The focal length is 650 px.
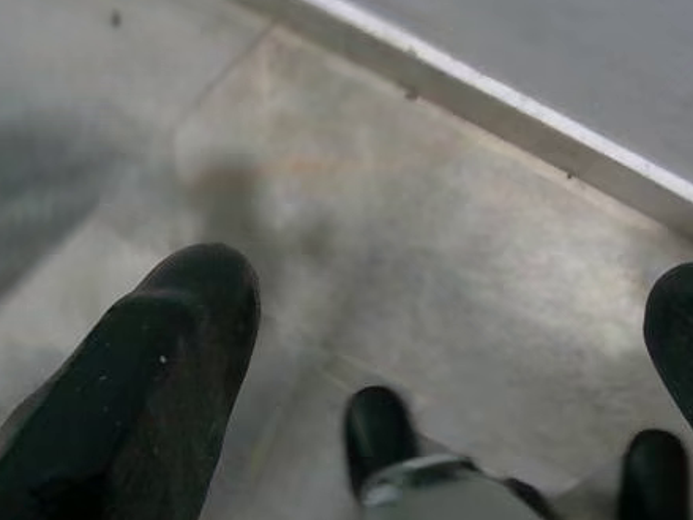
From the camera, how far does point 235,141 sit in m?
0.719

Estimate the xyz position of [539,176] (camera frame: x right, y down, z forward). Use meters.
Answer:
(0.215, -0.093, 0.699)

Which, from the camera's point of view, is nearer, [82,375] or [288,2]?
[82,375]

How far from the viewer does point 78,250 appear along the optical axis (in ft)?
2.329

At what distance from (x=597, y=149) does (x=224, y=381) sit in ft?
1.985

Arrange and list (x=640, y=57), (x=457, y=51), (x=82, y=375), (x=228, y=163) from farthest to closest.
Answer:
1. (x=228, y=163)
2. (x=457, y=51)
3. (x=640, y=57)
4. (x=82, y=375)

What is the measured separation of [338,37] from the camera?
690 millimetres

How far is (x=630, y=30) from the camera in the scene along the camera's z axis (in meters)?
0.451

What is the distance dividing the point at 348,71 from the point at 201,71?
0.165 m

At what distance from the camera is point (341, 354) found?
2.228 feet

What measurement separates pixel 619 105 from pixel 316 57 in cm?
34.3

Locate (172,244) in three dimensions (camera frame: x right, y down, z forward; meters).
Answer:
(-0.183, -0.017, 0.706)

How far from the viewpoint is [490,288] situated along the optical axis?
0.685 metres

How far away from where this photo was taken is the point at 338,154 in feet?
2.334

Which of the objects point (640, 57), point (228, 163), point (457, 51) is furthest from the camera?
point (228, 163)

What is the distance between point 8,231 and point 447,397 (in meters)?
0.496

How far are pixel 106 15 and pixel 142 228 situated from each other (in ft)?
0.847

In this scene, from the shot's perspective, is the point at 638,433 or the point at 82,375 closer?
the point at 82,375

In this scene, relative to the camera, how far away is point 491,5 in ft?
1.690

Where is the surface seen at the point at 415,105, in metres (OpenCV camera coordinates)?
(0.079, -0.174, 0.715)

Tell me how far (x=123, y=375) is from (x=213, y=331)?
0.054 ft

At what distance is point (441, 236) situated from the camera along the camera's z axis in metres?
0.694

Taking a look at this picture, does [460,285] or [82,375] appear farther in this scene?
[460,285]
